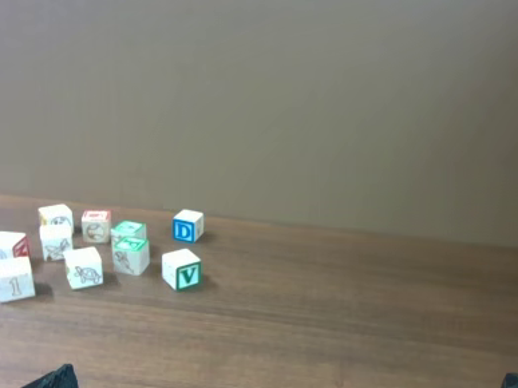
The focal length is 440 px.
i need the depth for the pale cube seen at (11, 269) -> Around 398 mm.
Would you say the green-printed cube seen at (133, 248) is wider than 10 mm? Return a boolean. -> True
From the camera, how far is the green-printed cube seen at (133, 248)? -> Around 453 mm.
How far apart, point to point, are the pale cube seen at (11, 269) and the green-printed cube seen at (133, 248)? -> Around 110 mm.
